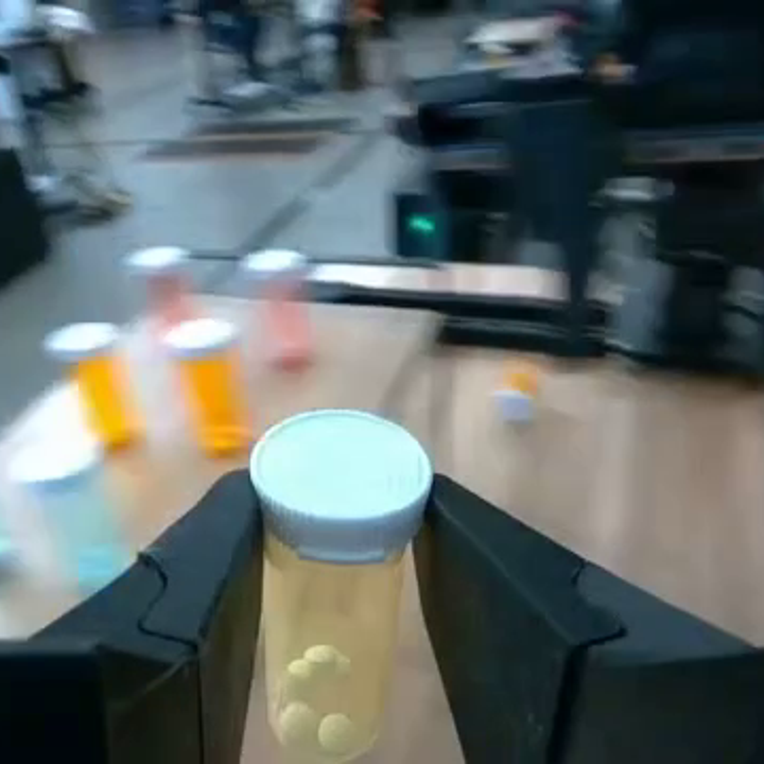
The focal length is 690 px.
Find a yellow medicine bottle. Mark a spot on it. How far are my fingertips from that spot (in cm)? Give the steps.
Where the fingertips would meet: pixel (350, 508), depth ≈ 11.0 cm
Yellow medicine bottle: pixel (81, 342), depth ≈ 31.8 cm
Forward = object depth - fingertip depth = 31.8 - 11.0 = 20.8 cm
Right of the fingertips ≈ -10.5 cm
Down from the fingertips ≈ -4.0 cm
Distance = sqrt(forward^2 + right^2 + down^2) = sqrt(20.8^2 + (-10.5)^2 + (-4.0)^2) = 23.6 cm
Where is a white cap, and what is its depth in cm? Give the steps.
Position in the image: (340, 470)
Edges: (255, 487), (429, 487)
Apparent size = 429 - 255 = 174 px
Physical size ≈ 2.4 cm
Depth = focal length * physical size / apparent size = 690 * 2.4 / 174 = 9.5 cm
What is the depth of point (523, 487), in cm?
48.8
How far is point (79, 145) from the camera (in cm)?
492.7
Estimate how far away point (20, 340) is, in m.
2.833
